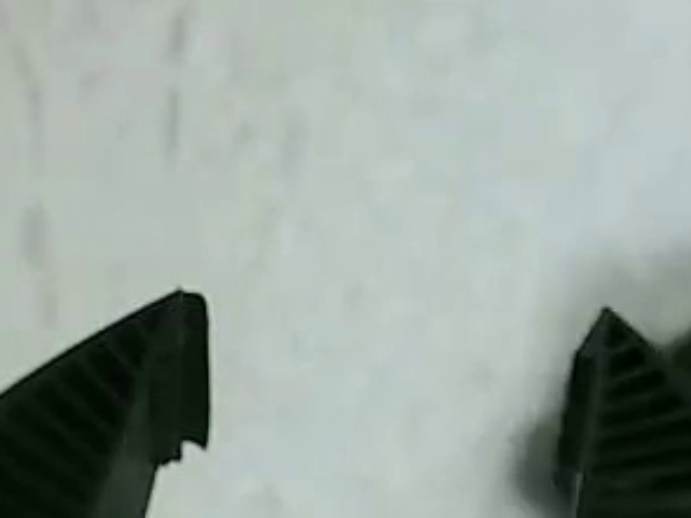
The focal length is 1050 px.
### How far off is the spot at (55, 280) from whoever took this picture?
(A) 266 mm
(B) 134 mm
A

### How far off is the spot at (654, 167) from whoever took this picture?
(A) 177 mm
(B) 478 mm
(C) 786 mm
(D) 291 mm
D

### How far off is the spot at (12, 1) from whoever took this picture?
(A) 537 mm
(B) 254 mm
B

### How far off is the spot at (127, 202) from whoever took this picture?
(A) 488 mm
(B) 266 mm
B

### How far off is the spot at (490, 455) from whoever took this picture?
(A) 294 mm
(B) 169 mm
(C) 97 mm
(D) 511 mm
A

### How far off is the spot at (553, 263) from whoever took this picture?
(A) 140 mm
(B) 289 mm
B

